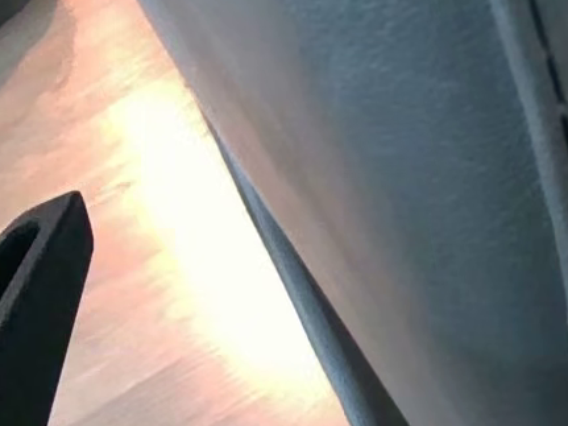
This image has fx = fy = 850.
Input: I want to know how far point <136, 347> is from the camera.
Output: 1066 mm.
Input: I want to know how far point <111, 58> is from the camera.
Output: 1627 mm.
Input: I want to know how far point <132, 364> is from the camera.
Output: 1046 mm.
Input: I want to know how far point <136, 70> is from the camera.
Output: 1556 mm.
Input: I want to know how far point <79, 119> is from the camera.
Output: 1518 mm.
Input: I want to know how far point <152, 296> is from the camera.
Output: 1119 mm.
Input: Under 1600 mm from the camera, point <235, 271>?
Output: Yes.
